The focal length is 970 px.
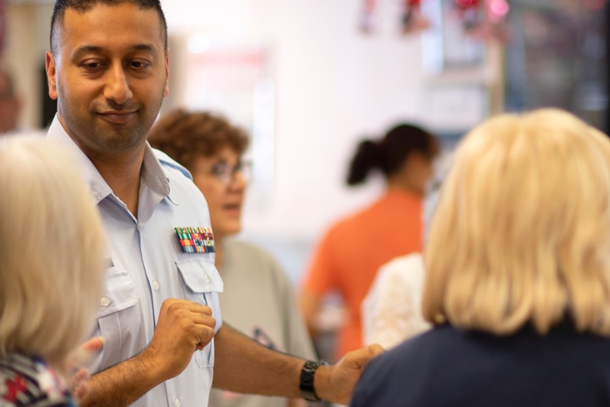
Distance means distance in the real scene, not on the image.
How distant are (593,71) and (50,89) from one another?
3.09m

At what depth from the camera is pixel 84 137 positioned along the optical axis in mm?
1733

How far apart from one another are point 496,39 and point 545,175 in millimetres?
3093

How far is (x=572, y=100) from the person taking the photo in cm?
444

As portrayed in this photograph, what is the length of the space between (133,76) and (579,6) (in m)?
3.14

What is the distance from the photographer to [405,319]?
8.05ft

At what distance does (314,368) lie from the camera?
1.89 metres

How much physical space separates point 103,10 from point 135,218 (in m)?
0.38

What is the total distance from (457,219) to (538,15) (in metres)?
3.42

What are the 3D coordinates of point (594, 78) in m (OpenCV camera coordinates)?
(1.30, -0.56, 4.39)

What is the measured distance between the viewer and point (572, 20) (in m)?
4.43

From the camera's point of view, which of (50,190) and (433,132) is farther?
(433,132)

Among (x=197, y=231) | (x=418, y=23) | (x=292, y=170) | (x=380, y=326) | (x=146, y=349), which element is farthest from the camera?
(x=292, y=170)

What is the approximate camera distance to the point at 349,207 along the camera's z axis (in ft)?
16.2

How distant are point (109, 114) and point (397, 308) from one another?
1.03m

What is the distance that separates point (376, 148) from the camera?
3.85 meters

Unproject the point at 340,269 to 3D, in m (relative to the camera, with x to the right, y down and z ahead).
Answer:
(0.13, 0.25, 3.63)

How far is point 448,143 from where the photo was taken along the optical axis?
15.3 feet

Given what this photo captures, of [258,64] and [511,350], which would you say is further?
[258,64]

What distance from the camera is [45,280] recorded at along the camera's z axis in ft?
3.63

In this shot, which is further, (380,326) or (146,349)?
(380,326)

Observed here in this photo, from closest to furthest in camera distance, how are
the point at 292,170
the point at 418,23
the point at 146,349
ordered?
the point at 146,349, the point at 418,23, the point at 292,170

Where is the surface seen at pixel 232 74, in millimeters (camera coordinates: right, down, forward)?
(-384, -680, 5129)
